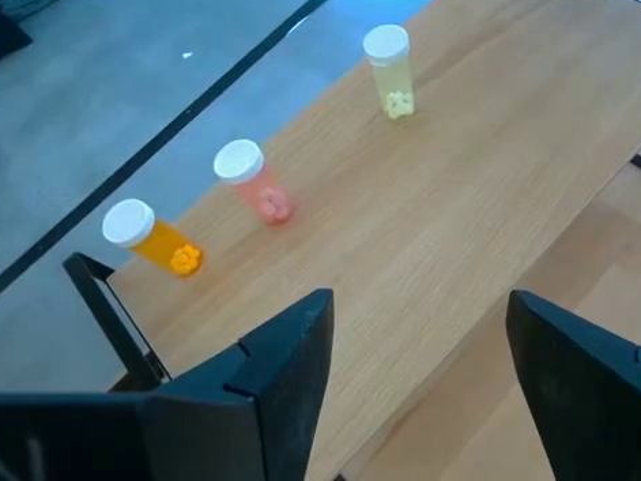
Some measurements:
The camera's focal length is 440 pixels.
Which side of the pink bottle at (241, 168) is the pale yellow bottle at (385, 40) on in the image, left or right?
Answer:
right
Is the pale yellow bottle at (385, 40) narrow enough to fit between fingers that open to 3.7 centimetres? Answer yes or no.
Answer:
Yes.
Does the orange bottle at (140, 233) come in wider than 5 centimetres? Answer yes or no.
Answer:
No.
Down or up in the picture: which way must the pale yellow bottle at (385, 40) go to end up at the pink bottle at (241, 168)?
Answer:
down
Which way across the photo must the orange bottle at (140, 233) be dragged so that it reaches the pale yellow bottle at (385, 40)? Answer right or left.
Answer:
right
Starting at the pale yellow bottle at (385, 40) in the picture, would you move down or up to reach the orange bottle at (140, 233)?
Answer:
down
